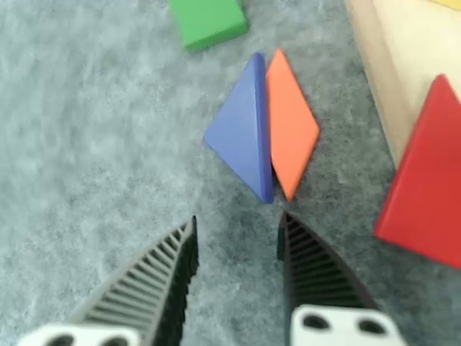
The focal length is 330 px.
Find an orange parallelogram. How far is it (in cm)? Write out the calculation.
Position in the image: (291, 130)
Endpoints: (269, 125), (317, 123)
Apparent size = √((317 − 269)² + (125 − 123)²) = 48 px
Real size ≈ 1.9 cm
Distance from the camera = focal length × real size / apparent size = 330 × 1.9 / 48 = 13.1 cm
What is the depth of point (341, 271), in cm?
9.1
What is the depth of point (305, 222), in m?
0.14
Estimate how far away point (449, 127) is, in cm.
12.4
